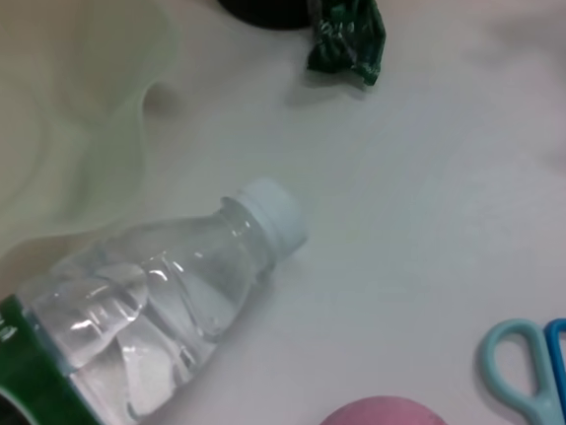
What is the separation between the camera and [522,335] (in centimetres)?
24.8

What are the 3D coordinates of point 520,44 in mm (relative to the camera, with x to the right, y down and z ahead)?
(125, -89, 323)

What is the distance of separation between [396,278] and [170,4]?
0.190 meters

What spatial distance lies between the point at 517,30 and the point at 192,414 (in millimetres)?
257

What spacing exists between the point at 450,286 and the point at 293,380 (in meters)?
0.078

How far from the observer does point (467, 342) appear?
9.63 inches

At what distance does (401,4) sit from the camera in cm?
33.3

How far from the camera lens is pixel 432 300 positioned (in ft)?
0.827

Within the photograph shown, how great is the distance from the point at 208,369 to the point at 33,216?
102 mm

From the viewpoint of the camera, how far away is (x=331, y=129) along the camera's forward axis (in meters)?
0.291

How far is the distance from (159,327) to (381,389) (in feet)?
0.303

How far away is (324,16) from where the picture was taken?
0.960ft

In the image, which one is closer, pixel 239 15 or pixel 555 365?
pixel 555 365

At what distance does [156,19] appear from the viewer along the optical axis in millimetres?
246

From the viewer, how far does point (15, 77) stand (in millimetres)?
295

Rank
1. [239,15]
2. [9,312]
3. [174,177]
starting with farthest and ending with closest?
[239,15] > [174,177] > [9,312]

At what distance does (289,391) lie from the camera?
232mm

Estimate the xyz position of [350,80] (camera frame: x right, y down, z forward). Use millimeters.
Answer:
(34, -67, 306)

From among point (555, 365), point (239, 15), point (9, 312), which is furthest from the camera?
point (239, 15)

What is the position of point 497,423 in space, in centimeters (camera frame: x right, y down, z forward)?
(8.1, 8.0, 23.0)

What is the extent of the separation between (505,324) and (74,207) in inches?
7.36

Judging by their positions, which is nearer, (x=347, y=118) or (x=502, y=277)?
(x=502, y=277)

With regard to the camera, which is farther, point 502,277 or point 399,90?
point 399,90
